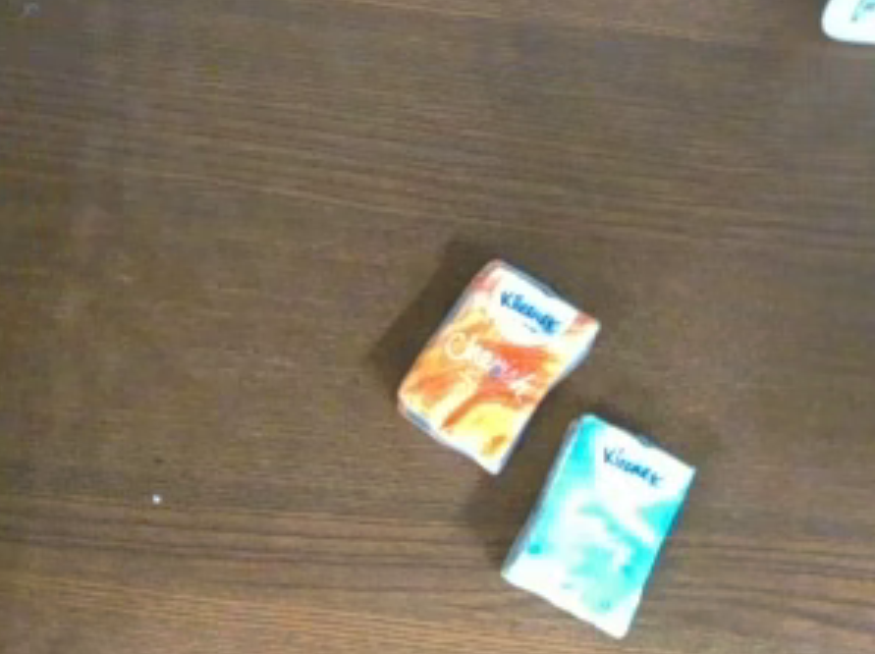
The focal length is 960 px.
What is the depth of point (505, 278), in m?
0.41
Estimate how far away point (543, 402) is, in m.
0.42
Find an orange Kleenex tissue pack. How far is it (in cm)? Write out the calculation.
Position in the image: (508, 346)
Endpoints: (443, 440), (547, 290)
Span in pixels = sqrt((547 - 443)**2 + (440 - 290)**2) = 183 px
Real span ~ 7.8 cm
Distance from the camera = focal length * real span / span in pixels = 960 * 7.8 / 183 = 40.9 cm
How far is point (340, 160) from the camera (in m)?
0.44
